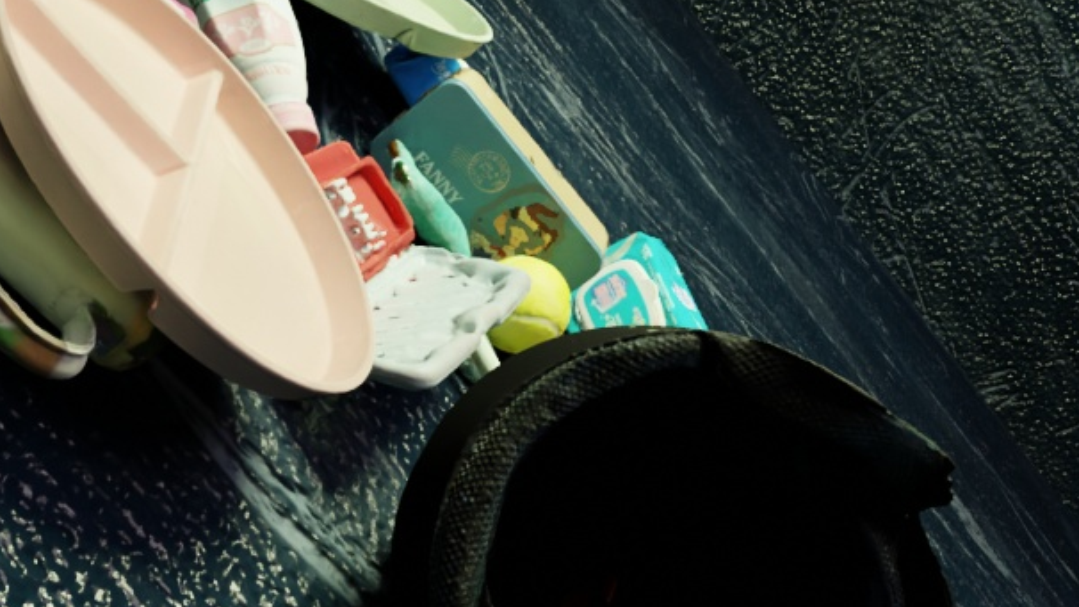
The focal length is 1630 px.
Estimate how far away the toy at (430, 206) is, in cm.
107.5
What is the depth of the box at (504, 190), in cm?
113.0
